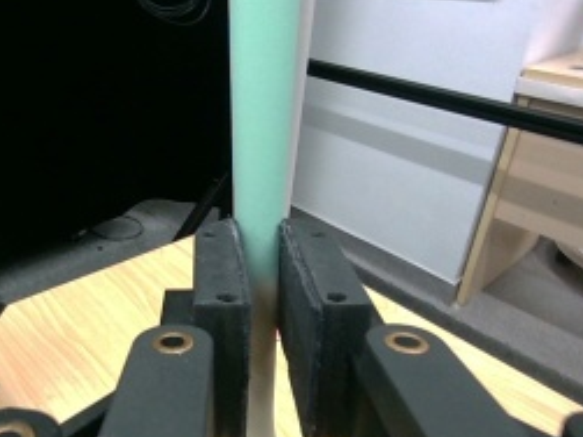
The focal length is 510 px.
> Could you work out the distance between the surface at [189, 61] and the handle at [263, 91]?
roughly 1703 millimeters
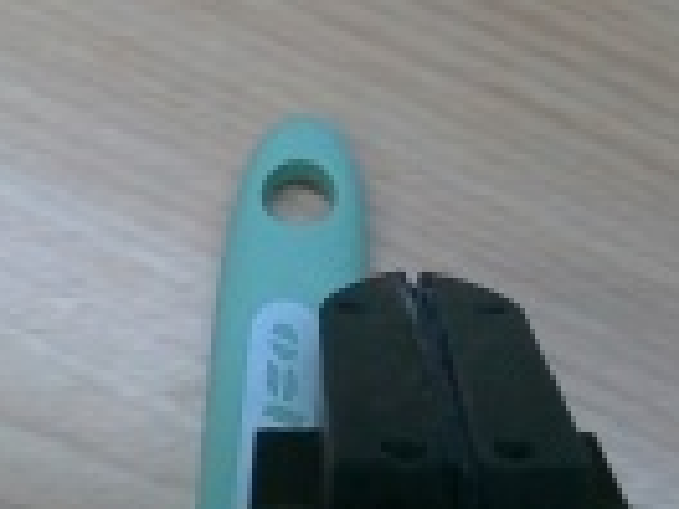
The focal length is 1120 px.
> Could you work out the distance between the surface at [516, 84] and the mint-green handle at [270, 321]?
roughly 49 millimeters
